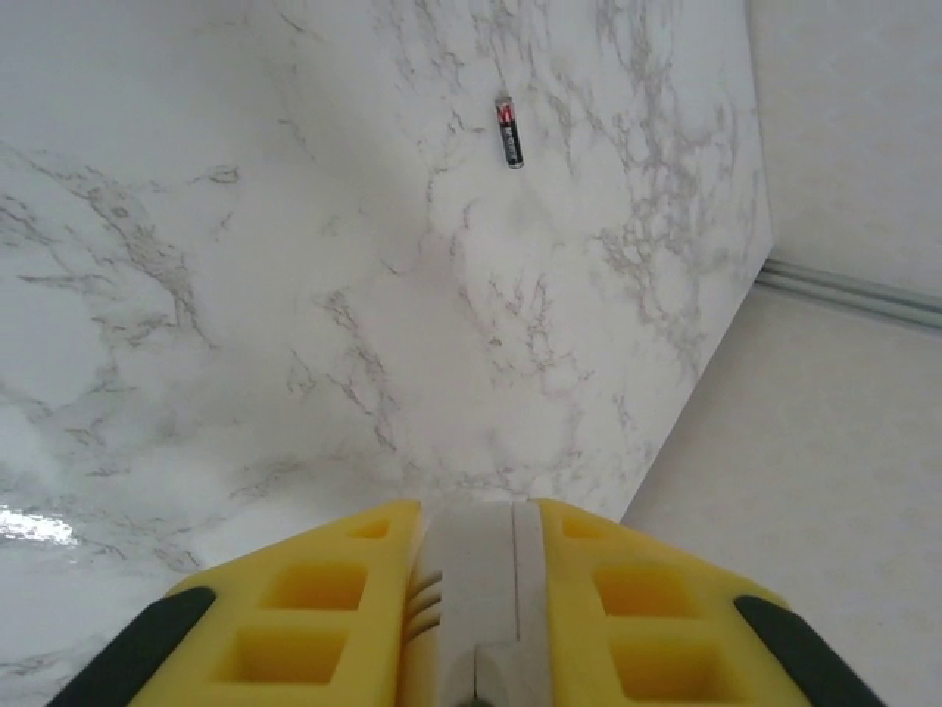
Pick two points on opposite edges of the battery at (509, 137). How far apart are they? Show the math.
Actual size ≈ 4.3 cm
Edges: (503, 98), (515, 169)
Apparent size = √((515 − 503)² + (169 − 98)²) = 72 px
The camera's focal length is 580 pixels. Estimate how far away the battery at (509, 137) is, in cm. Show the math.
Distance = focal length × actual size ÷ apparent size = 580 × 4.3 ÷ 72 = 34.6 cm
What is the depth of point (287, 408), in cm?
31.0
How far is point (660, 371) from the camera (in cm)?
66.2
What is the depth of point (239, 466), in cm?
30.0
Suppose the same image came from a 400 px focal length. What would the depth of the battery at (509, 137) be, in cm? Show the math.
Distance = focal length × actual size ÷ apparent size = 400 × 4.3 ÷ 72 = 23.9 cm
